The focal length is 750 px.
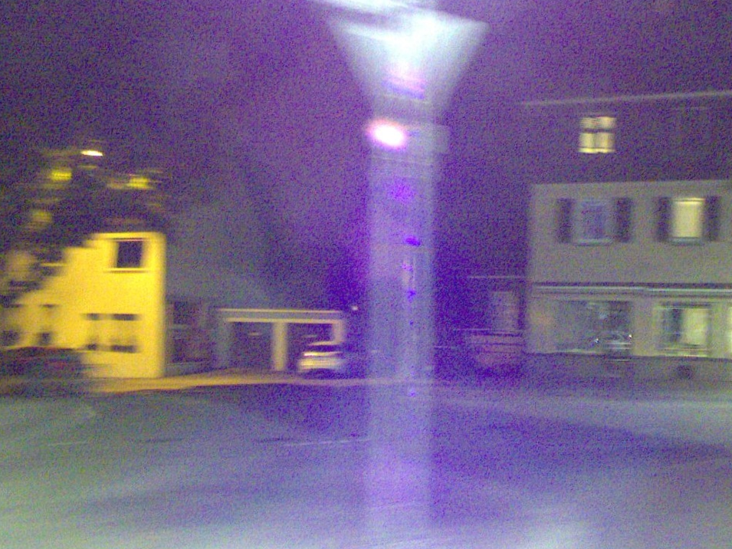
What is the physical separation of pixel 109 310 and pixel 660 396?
76.5 ft

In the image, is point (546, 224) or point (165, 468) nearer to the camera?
point (165, 468)

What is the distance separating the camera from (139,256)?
3670 centimetres

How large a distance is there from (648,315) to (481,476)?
19861 millimetres

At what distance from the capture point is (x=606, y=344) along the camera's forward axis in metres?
27.2

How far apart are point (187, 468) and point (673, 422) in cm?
856

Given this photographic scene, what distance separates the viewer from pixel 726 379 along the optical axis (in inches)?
877

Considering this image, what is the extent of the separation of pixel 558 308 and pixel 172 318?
16.0 m

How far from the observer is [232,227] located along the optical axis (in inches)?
1488

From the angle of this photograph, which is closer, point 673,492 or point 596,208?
point 673,492

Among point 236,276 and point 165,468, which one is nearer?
point 165,468

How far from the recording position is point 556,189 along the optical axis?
26.9 metres

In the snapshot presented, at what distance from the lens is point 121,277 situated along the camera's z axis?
105 feet

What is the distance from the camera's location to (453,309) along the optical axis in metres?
35.8

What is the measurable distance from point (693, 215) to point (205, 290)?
2110 centimetres

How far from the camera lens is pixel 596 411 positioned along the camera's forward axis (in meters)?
14.3

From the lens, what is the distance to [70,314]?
108ft

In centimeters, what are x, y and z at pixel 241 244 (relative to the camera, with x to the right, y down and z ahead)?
(-618, -137, 3870)

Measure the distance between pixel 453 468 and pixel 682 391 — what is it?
1249cm

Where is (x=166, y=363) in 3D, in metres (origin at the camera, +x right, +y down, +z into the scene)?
(-8.33, 3.65, 32.08)

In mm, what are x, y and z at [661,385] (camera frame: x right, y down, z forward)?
(8172, 2940, 20268)

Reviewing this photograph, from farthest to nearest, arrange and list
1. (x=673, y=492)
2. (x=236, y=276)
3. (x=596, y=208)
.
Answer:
(x=236, y=276) → (x=596, y=208) → (x=673, y=492)

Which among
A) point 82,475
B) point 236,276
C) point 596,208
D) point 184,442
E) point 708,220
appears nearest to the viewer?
point 82,475
